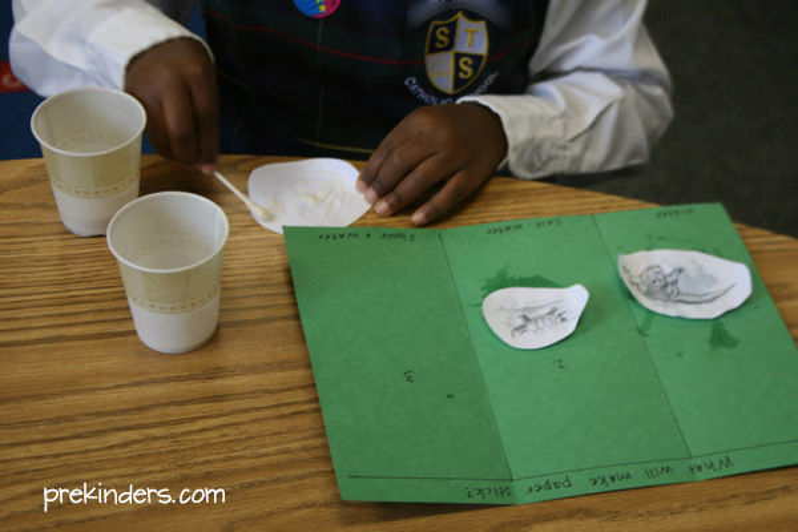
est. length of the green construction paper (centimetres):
29
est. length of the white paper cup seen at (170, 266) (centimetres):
9
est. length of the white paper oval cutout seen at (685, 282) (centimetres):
9
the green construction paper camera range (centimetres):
66
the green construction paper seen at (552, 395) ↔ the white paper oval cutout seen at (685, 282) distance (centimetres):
14
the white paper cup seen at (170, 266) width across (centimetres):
6
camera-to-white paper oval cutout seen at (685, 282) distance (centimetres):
74
